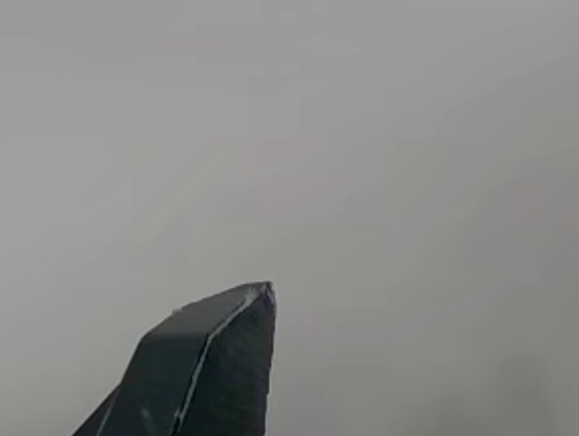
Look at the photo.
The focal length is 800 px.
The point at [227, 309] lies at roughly 9 cm from the camera.
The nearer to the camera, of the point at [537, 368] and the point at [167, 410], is the point at [167, 410].
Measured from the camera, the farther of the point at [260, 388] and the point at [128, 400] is the point at [260, 388].
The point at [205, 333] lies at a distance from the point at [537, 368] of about 6 cm.
